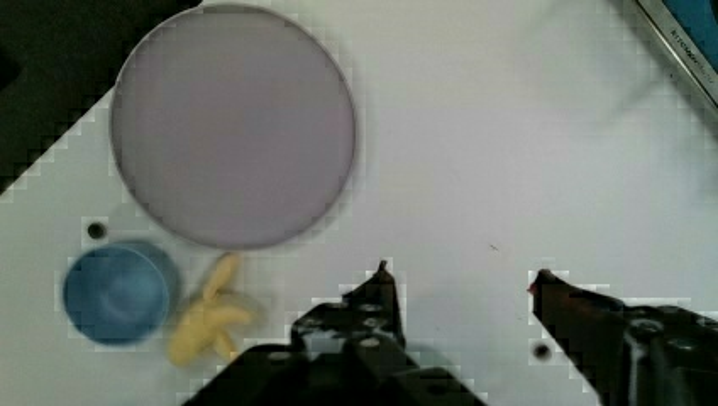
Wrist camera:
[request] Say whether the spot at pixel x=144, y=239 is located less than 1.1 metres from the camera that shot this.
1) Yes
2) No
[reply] 1
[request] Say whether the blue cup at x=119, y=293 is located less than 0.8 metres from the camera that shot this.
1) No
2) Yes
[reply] 2
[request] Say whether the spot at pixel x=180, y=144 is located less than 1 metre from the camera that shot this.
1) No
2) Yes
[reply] 2
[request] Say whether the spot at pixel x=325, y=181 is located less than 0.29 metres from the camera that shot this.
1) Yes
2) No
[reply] 2
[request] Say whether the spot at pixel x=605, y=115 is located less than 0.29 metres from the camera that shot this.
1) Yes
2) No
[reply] 2
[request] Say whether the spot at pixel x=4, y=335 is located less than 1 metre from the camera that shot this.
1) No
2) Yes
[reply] 2
